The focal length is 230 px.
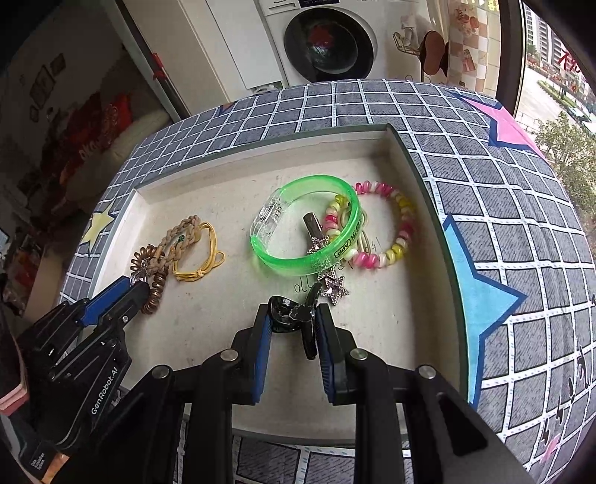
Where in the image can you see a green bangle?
(308, 227)

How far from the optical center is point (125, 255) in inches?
8.29

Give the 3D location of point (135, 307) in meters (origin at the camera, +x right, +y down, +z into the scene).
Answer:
(-0.118, 0.040, 0.141)

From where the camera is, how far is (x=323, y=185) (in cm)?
16.3

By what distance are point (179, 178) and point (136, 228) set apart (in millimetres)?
84

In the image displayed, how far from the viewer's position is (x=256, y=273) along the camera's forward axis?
0.156 meters

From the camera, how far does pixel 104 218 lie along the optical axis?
0.965 ft

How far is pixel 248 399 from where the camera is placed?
0.063 metres

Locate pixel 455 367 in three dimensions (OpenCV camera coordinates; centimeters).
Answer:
(7.5, 5.2, 7.6)

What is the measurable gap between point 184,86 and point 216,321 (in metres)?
1.159

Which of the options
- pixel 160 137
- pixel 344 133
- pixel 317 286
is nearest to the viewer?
pixel 317 286

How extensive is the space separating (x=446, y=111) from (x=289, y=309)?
0.308 meters

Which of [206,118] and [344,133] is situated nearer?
[344,133]

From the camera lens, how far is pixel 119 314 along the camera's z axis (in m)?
0.122

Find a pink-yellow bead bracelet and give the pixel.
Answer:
(394, 223)

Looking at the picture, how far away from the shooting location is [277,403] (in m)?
0.112

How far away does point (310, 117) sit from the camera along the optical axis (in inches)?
9.90

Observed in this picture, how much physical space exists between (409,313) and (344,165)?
0.133 metres

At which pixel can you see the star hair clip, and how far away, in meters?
[333,288], 0.131 meters

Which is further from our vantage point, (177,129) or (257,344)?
(177,129)
